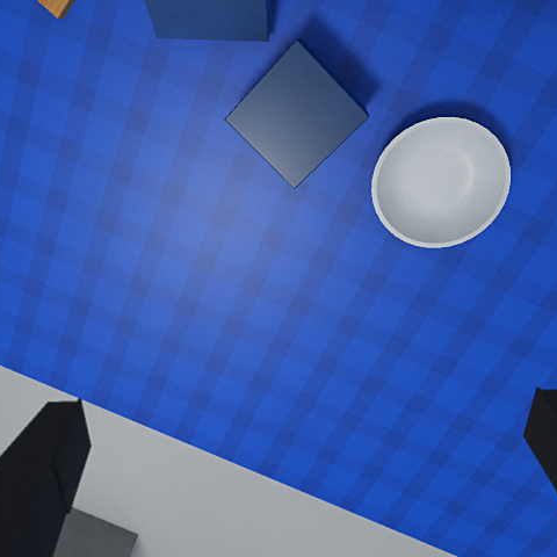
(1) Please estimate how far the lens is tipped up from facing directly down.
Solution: 24 deg
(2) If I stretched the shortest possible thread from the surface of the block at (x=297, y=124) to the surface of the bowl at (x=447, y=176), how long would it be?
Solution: 0.022 m
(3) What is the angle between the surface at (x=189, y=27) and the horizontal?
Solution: 49 deg
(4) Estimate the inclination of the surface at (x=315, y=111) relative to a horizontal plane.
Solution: 0 deg
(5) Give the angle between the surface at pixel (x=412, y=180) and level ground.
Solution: 0 deg
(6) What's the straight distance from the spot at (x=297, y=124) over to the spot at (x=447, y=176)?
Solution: 0.106 m
